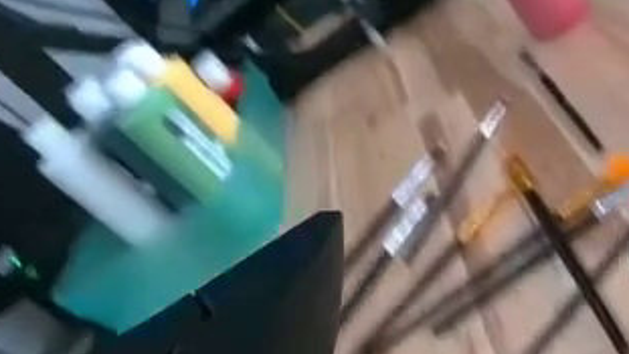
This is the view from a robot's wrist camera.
1. What's the depth to the spot at (x=486, y=316)? I need it in cm. Roughly is fine.
33
2. nearer the camera? the spot at (x=336, y=257) or the spot at (x=201, y=136)
spot at (x=336, y=257)
3. What is the distance between the camera and the spot at (x=470, y=284)? I need it in cm. Roughly is fine.
35
4. Looking at this photo, what's the depth of the spot at (x=415, y=87)? I need it in cm. Roughly is fine.
57
5. Where along the depth axis is the spot at (x=506, y=77), counting from the camera? I need it in cm. Roughly is fine.
47
6. If I'm looking through this camera, how far away is the spot at (x=219, y=318)? I need it in cm. Roughly is fine.
7
